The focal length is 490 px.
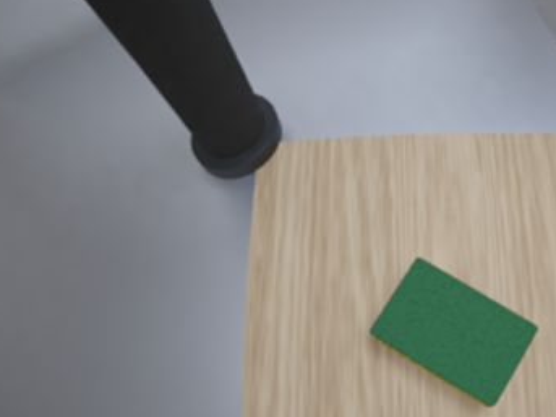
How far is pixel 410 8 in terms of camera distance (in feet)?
1.70

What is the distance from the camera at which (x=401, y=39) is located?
1.639 ft

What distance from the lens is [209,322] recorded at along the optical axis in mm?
424

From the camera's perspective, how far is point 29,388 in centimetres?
45.2

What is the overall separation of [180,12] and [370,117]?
0.23 m

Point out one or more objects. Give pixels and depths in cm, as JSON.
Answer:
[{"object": "sponge", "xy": [454, 333], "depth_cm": 33.6}]

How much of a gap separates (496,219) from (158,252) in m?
0.31

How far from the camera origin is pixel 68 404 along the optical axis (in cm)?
43.2

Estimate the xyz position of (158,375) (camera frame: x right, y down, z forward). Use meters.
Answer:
(-0.112, 0.143, 0.418)

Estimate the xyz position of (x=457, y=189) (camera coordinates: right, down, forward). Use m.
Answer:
(0.156, -0.019, 0.411)

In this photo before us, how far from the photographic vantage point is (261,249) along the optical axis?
1.435 ft

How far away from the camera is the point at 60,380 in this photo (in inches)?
17.51

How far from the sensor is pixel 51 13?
619 mm
